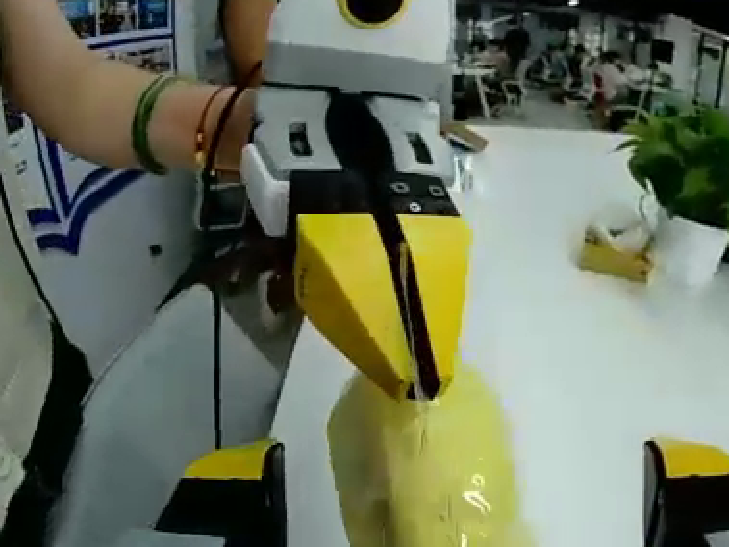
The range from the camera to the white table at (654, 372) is 41.7 centimeters.
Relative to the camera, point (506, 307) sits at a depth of 58.0 centimeters.
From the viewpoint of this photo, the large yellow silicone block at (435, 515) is 8.4 centimeters away.
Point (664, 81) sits 403.5 centimeters from the camera.
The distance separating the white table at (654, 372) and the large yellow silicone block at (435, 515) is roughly 49.2 centimeters.
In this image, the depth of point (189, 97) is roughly 24.0 centimeters.
